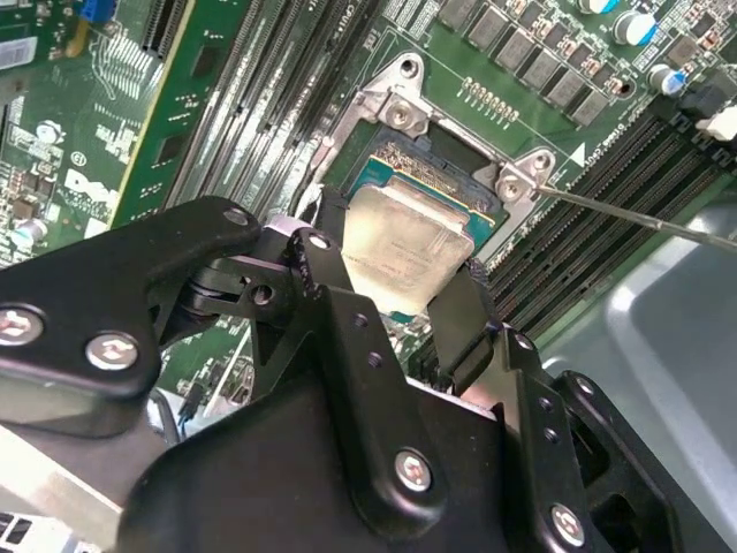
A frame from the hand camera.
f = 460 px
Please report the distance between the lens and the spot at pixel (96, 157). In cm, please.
16.1 centimeters
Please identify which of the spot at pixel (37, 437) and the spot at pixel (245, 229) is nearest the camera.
The spot at pixel (37, 437)
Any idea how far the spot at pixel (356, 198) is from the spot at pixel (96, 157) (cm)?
9.9 centimeters
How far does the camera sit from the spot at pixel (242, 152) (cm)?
15.7 centimeters
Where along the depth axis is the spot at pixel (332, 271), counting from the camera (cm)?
10.3 centimeters
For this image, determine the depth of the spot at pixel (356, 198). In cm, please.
13.6 centimeters
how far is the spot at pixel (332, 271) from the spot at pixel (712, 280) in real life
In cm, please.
13.9 centimeters
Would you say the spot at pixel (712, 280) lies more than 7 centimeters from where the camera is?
Yes
